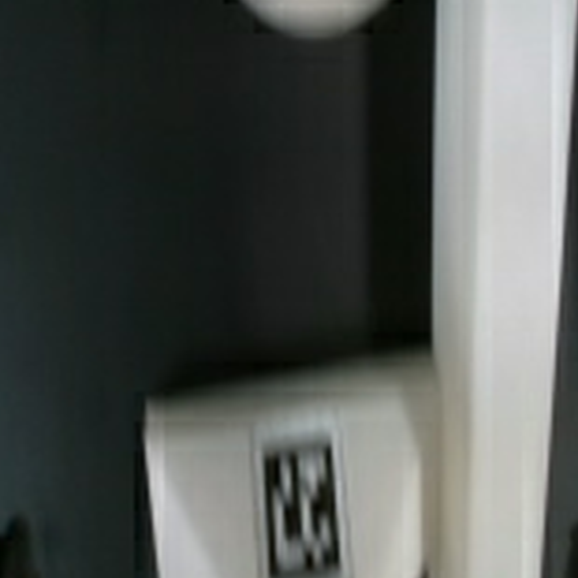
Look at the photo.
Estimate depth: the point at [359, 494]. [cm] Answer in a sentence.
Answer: In this image, the depth of the point at [359, 494] is roughly 16.4cm.
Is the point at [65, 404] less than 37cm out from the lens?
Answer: yes
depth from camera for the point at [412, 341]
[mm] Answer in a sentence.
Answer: The depth of the point at [412, 341] is 176mm.
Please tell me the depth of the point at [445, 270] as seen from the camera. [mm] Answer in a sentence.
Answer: The point at [445, 270] appears at a camera distance of 158mm.
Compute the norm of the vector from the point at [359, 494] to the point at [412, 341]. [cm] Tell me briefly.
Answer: Straight-line distance, the point at [359, 494] to the point at [412, 341]: 3.1cm.
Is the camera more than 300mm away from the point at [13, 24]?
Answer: no
